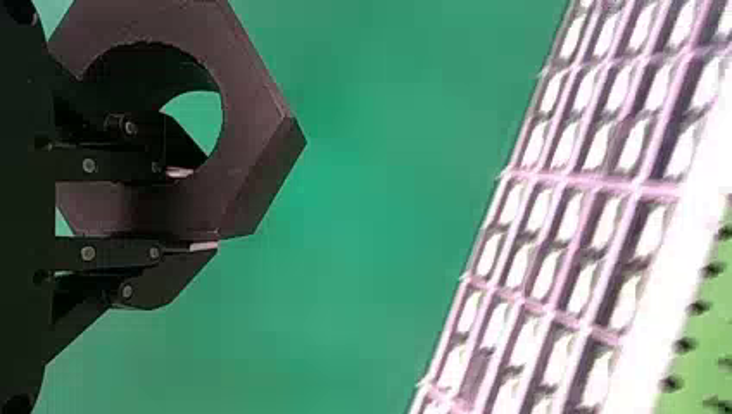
The point at (x=660, y=94) has a depth from the camera of 420 millimetres.
The point at (x=492, y=50) is at a depth of 507 millimetres.
In this photo, of the point at (x=435, y=38) and the point at (x=489, y=188), the one closer to the camera is the point at (x=435, y=38).
